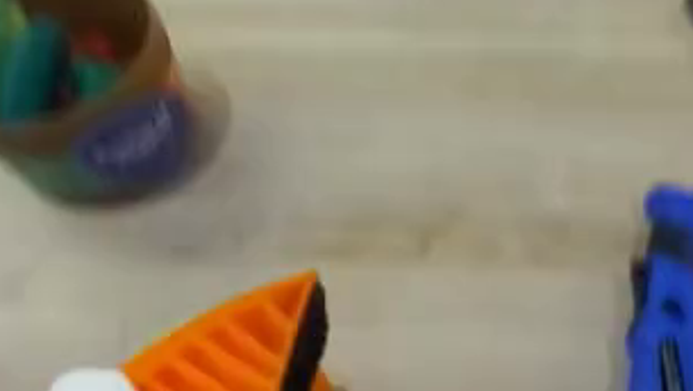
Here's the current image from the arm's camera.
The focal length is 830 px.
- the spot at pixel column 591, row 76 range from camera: 0.573 meters.
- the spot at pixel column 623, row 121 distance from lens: 0.544 meters.
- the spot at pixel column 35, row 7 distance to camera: 0.590 meters.
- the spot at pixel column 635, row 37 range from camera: 0.586 meters.
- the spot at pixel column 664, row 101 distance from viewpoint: 0.548 meters.
